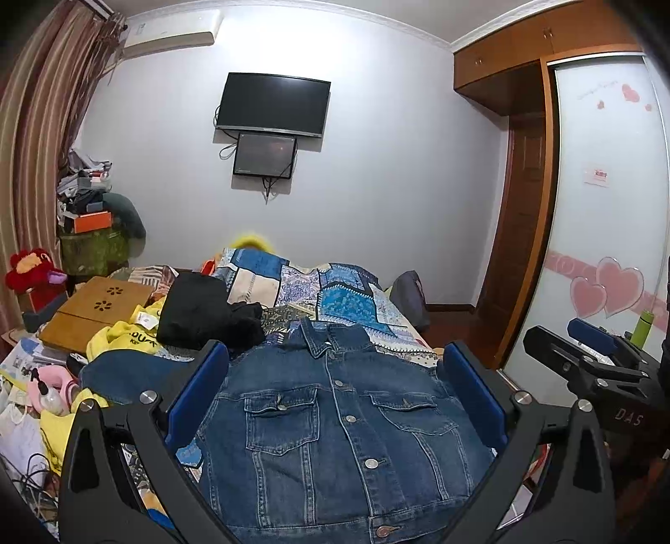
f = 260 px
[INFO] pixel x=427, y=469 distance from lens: 0.24 m
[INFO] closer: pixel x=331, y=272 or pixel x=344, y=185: Pixel x=331, y=272
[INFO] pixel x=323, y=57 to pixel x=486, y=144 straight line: 1.60 m
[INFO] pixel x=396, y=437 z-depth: 0.30 m
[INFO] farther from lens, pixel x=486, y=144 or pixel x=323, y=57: Pixel x=486, y=144
